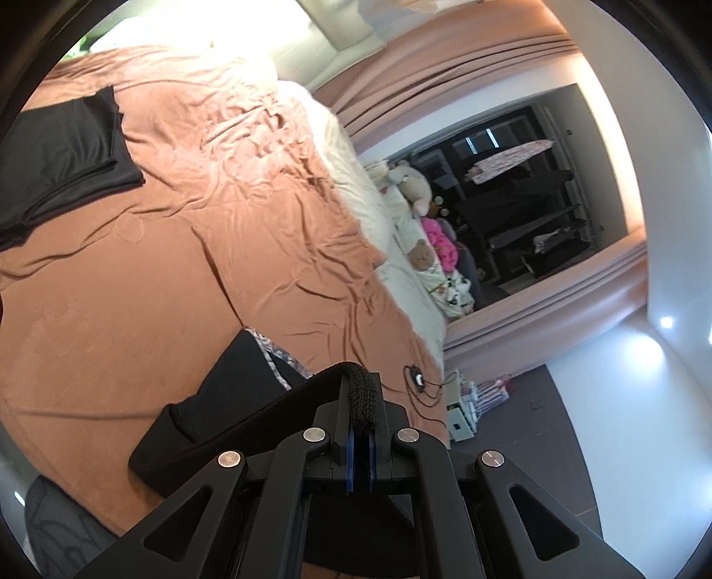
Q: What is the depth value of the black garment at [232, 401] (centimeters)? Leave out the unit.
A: 34.2
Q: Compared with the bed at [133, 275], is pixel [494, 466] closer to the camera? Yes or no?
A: yes
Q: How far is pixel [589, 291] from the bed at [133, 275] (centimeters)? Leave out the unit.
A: 223.7
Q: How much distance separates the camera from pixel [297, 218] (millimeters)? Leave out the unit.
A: 703
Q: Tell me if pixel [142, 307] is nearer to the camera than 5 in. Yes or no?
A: no
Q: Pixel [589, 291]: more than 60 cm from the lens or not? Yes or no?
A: yes
